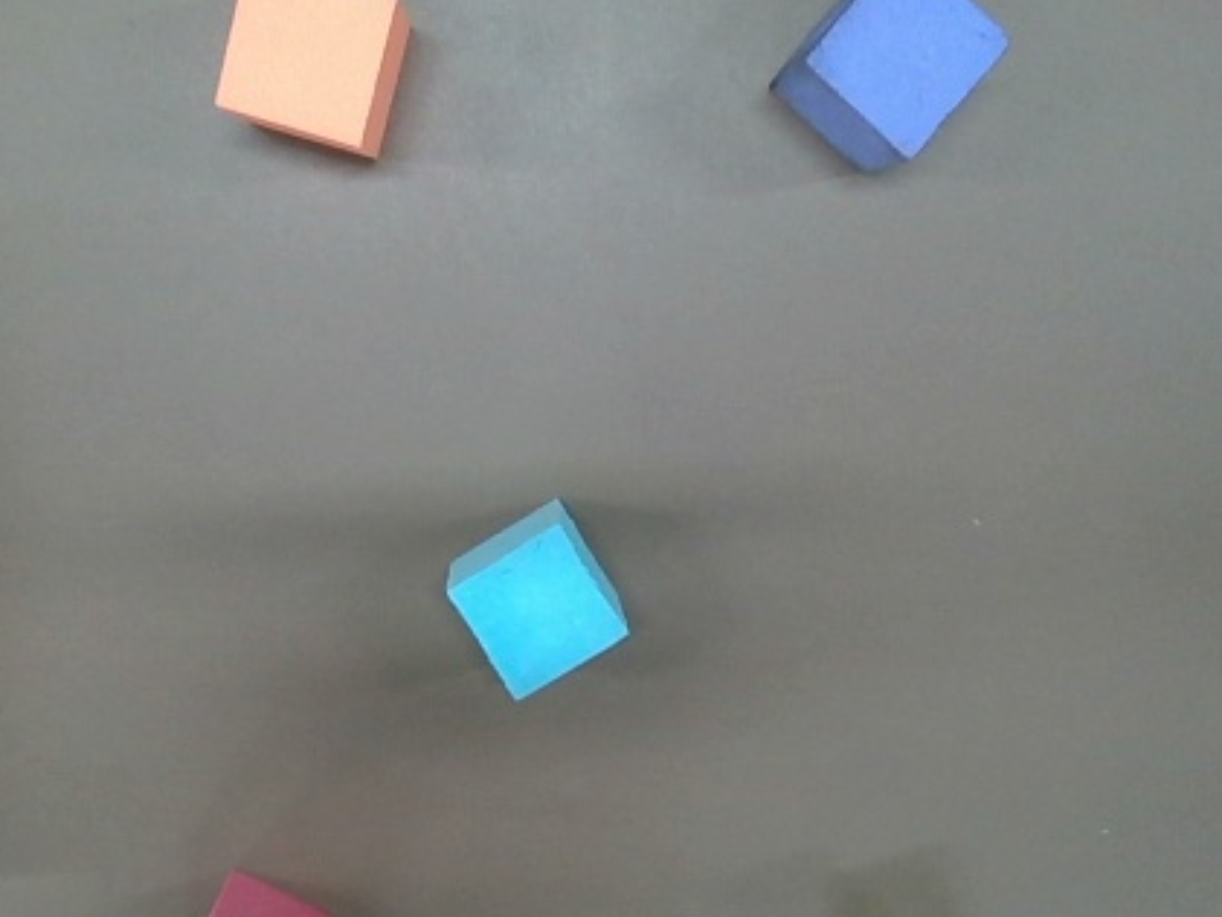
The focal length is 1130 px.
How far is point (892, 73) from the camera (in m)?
0.442
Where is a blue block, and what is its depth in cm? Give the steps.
Location: (907, 44)
Edge pixels: (835, 11), (950, 112)
Span in the image = √((950 − 835)² + (112 − 11)²) = 153 px
True span ≈ 6.1 cm
Depth = focal length × true span ÷ span in the image = 1130 × 6.1 ÷ 153 = 45.1 cm
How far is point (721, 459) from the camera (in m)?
0.538
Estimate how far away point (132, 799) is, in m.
0.580
